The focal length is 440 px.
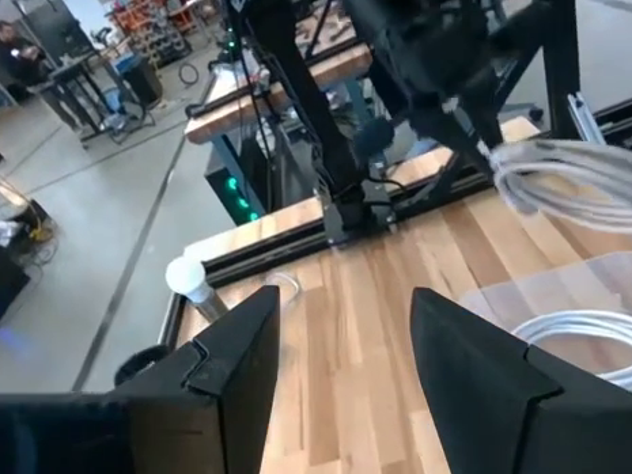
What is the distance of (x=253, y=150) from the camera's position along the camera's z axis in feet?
7.386

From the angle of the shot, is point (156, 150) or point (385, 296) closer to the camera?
point (385, 296)

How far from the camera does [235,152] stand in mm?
1948

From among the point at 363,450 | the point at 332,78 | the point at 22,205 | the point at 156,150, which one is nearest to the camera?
the point at 363,450

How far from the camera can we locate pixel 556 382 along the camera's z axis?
61mm

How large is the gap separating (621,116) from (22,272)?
13.193ft

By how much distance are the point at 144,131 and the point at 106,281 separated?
3.091 meters

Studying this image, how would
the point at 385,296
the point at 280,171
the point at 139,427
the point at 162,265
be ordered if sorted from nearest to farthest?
the point at 139,427 < the point at 385,296 < the point at 280,171 < the point at 162,265

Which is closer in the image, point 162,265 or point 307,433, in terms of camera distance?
point 307,433

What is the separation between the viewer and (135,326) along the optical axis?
2.489 m

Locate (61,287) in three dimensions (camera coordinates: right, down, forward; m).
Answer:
(-1.892, 0.374, 3.243)

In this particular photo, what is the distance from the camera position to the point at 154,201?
3.808 m

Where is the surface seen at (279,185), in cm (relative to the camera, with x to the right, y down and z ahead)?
(-20.4, -28.6, 244.4)

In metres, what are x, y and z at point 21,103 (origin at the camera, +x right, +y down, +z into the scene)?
(-3.948, -1.784, 5.811)

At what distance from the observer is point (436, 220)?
0.748 metres

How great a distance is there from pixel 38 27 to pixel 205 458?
6.479 m

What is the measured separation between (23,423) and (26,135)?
7.017m

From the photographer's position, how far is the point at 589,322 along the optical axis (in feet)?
1.624

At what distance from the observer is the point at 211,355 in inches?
2.75

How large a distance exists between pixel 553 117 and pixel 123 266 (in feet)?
9.883

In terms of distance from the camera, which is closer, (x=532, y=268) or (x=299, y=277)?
(x=532, y=268)

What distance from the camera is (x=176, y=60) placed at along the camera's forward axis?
589.2 centimetres

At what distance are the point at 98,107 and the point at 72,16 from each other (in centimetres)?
108.1
